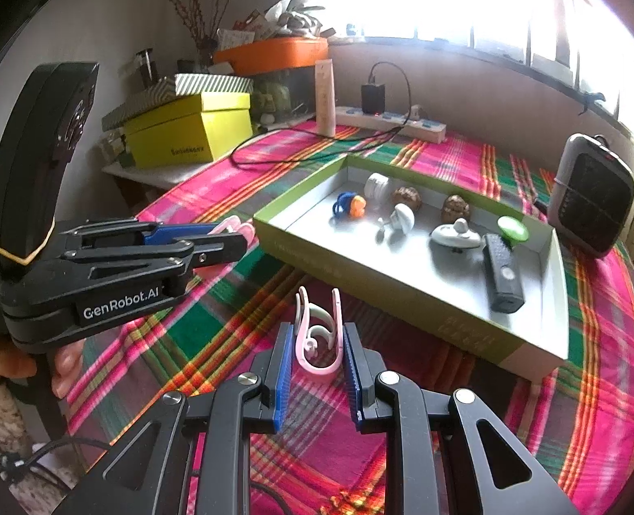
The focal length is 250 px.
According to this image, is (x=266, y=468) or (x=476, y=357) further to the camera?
(x=476, y=357)

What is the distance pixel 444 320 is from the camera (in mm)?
128

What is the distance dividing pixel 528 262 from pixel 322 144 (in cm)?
34.3

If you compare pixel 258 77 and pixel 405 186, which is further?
pixel 258 77

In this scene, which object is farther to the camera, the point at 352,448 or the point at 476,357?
the point at 476,357

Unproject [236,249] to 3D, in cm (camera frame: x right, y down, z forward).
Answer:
(-5.0, -0.5, 15.2)

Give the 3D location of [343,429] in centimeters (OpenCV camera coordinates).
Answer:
(1.4, 9.2, 11.1)

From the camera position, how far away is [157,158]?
425 millimetres

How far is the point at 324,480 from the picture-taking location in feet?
0.30

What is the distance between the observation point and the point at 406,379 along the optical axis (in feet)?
0.24

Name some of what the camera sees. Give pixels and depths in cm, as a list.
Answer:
- tray [398,304]: 14.4 cm

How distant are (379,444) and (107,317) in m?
0.14

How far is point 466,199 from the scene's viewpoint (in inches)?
8.27

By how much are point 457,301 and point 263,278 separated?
148 mm

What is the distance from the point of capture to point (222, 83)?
1.181 ft

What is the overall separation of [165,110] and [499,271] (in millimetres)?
531

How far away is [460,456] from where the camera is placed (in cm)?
4.3

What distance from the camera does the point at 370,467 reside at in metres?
0.09
